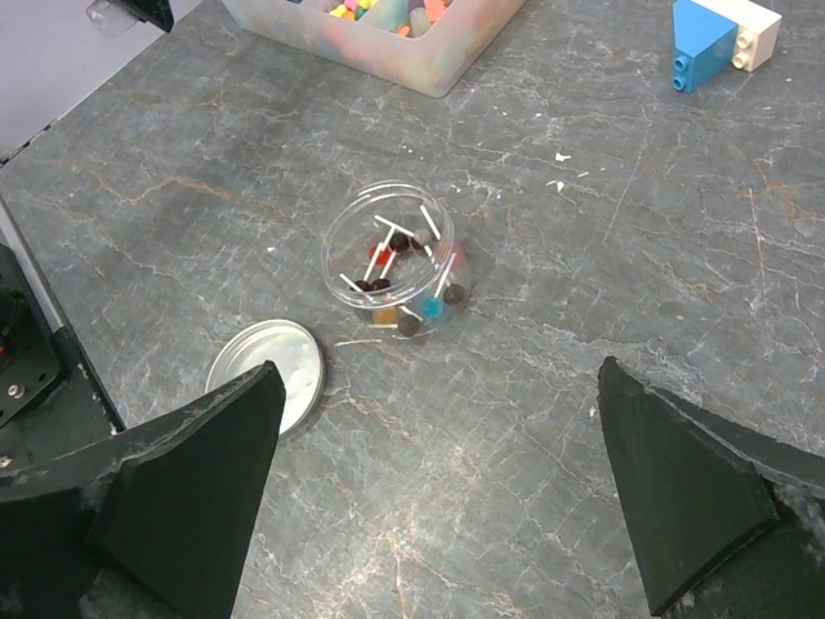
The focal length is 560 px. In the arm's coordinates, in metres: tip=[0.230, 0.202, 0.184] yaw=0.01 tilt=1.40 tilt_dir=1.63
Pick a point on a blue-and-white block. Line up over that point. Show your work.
Blue-and-white block: at (703, 45)
Spot straight below the gripper: (528, 494)
Error right in the picture ≈ 0.140 m
Error up in the picture ≈ 0.266 m
Picture right, in the arm's axes = (cos(yaw), sin(yaw)) = (cos(0.01), sin(0.01)) = (1.000, 0.010)
Picture up, in the arm's axes = (-sin(yaw), cos(yaw)) = (-0.010, 1.000)
Move = error right × picture right + error up × picture up = 0.140 × (1.000, 0.010) + 0.266 × (-0.010, 1.000) = (0.137, 0.267) m
Goal = tip + move = (0.230, 0.202) + (0.137, 0.267) = (0.367, 0.469) m
Length of the move = √(0.137² + 0.267²) = 0.300 m
Already lined up (within 0.02 m)? 0.300 ≥ 0.02, so no
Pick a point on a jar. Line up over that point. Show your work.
Jar: at (396, 265)
Spot straight below the gripper: (528, 494)
Error right in the picture ≈ -0.078 m
Error up in the picture ≈ 0.156 m
Picture right, in the arm's axes = (cos(yaw), sin(yaw)) = (cos(0.01), sin(0.01)) = (1.000, 0.010)
Picture up, in the arm's axes = (-sin(yaw), cos(yaw)) = (-0.010, 1.000)
Move = error right × picture right + error up × picture up = -0.078 × (1.000, 0.010) + 0.156 × (-0.010, 1.000) = (-0.080, 0.155) m
Goal = tip + move = (0.230, 0.202) + (-0.080, 0.155) = (0.150, 0.357) m
Length of the move = √((-0.080)² + 0.155²) = 0.174 m
Already lined up (within 0.02 m)? 0.174 ≥ 0.02, so no
